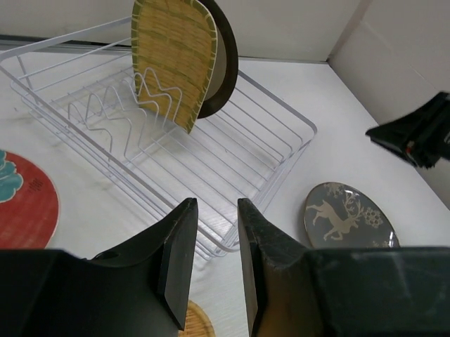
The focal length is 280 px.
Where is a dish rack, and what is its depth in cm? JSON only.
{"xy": [240, 152], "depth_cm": 55.9}
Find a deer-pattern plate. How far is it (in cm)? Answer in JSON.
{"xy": [342, 219], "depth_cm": 54.3}
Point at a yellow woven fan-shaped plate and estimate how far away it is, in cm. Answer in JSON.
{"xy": [174, 31], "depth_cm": 43.5}
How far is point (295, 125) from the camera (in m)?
0.67
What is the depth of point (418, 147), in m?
0.39
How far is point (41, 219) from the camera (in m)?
0.35
